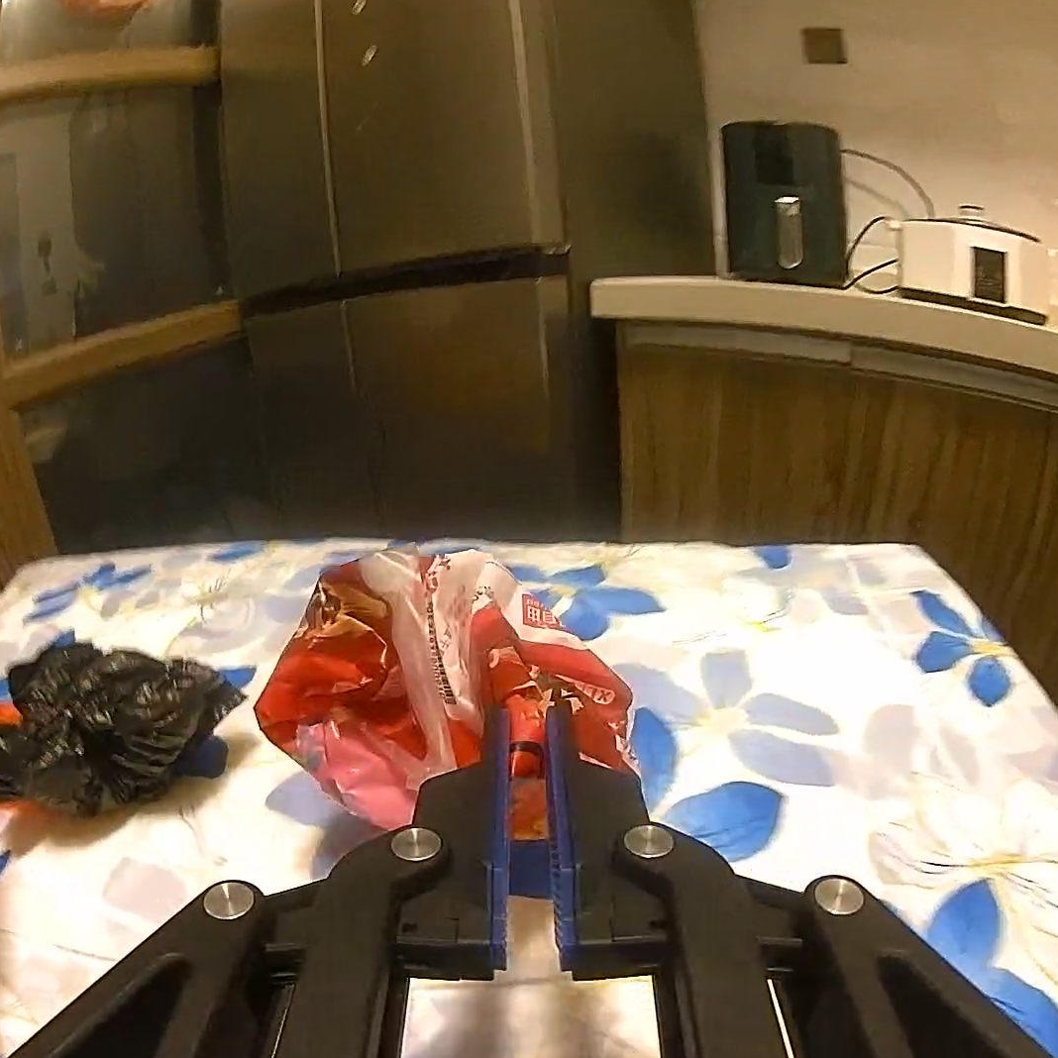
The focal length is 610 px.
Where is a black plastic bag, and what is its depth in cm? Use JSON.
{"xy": [103, 734], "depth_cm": 17.2}
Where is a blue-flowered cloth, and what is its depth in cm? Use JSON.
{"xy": [829, 712], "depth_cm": 24.5}
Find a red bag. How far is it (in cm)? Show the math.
Location: (406, 645)
Edge pixels: (346, 807), (541, 604)
Size in the image = sqrt((541 - 346)**2 + (807 - 604)**2) = 281 px
Actual size ~ 7.4 cm
Distance = focal length * actual size / size in the image = 610 * 7.4 / 281 = 16.1 cm
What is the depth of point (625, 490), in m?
0.90
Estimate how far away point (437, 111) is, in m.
0.62
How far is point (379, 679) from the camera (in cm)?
15.1
